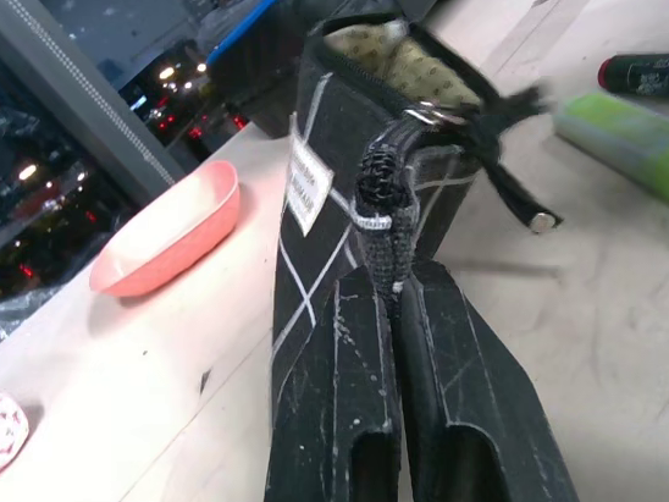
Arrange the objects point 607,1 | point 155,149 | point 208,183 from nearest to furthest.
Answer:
point 607,1 → point 208,183 → point 155,149

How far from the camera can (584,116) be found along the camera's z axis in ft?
0.744

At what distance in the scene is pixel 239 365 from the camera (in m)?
0.247

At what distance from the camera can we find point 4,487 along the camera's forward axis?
0.276 m

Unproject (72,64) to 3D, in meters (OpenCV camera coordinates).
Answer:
(-0.375, -0.268, 0.695)

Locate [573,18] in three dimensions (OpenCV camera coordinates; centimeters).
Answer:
(17.8, -17.3, 35.5)

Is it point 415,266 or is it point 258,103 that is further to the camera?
point 258,103

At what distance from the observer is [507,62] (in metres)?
0.364

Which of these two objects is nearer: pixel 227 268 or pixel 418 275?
pixel 418 275

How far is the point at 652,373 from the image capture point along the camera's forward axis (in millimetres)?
137

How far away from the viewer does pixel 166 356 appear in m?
0.295

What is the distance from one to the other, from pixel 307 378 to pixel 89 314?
1.412 ft

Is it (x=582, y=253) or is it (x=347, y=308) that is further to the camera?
(x=582, y=253)

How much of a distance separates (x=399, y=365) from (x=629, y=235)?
0.150m

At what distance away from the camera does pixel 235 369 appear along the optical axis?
24.7 centimetres

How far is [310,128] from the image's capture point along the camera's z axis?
0.152m

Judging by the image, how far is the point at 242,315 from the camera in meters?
0.287

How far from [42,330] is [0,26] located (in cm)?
41.5

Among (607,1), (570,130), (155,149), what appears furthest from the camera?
(155,149)

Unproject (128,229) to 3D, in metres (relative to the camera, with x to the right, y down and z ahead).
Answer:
(-0.191, -0.021, 0.452)

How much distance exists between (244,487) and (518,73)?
312mm

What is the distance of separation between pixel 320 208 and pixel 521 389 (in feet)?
0.300

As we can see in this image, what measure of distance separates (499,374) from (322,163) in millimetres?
95
